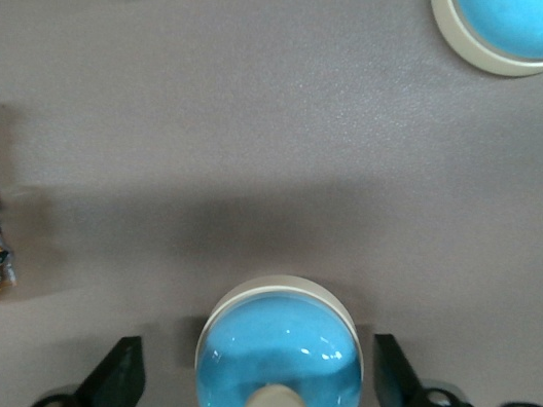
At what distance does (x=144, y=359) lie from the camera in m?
0.163

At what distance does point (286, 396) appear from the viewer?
12.1 centimetres

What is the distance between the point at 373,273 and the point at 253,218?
0.169ft

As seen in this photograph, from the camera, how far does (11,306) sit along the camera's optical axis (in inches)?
6.47

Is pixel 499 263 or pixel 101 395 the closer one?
pixel 101 395

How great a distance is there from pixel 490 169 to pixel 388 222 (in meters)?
0.043

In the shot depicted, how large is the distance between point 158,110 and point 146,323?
8.5 cm

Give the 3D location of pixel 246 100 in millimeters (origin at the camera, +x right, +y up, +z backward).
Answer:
(-9, 39, -150)

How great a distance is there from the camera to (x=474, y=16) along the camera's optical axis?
0.407 ft

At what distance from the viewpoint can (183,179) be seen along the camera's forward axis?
15.5 cm

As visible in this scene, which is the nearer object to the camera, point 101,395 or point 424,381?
point 101,395

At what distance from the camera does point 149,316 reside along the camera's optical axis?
0.161 m

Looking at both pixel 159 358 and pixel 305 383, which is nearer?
pixel 305 383

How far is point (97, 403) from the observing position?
116mm

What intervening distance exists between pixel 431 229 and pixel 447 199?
13 mm

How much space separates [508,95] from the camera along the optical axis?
0.470ft

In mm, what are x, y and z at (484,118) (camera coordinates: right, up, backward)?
(80, 32, -145)
